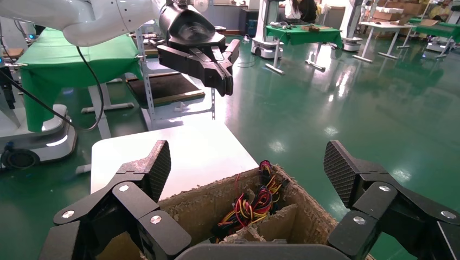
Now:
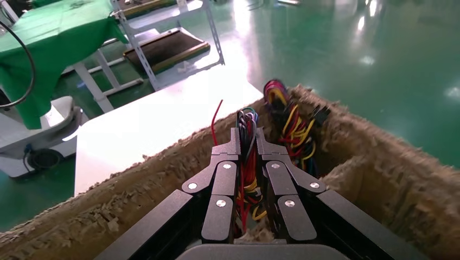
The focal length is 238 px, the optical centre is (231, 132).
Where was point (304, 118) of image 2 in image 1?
[277, 181]
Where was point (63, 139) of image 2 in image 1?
[47, 144]
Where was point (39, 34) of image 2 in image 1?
[69, 55]
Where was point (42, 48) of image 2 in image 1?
[71, 68]
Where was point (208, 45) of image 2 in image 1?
[203, 93]
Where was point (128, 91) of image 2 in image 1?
[117, 111]
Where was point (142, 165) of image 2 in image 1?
[198, 189]
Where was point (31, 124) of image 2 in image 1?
[33, 127]
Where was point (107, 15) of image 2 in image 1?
[133, 56]
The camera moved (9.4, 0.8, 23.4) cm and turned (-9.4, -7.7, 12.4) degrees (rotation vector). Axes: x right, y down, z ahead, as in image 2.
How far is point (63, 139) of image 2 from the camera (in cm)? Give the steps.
Same point in image 1: (47, 144)
Lens distortion: small
Corrected for the turn = (47, 144) rotated by (9.4, 7.7, -12.4) degrees = (97, 138)
Parallax in x = 97 - 63 = 34 px
Pixels from centre = 97 - 231 = -134 px
Depth = (focal length × move right - pixels from centre × move ahead) / parallax = (238 × 9.4 - (-134) × 23.4) / 34 = (2237.2 - (-3135.6)) / 34 = 5372.8 / 34 = 158.0 cm
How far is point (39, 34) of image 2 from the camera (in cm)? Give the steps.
Same point in image 1: (69, 55)
Lens distortion: small
Corrected for the turn = (69, 55) rotated by (9.4, 7.7, -12.4) degrees = (89, 51)
Parallax in x = 89 - 39 = 50 px
Pixels from centre = 89 - 231 = -142 px
Depth = (focal length × move right - pixels from centre × move ahead) / parallax = (238 × 9.4 - (-142) × 23.4) / 50 = (2237.2 - (-3322.8)) / 50 = 5560 / 50 = 111.2 cm
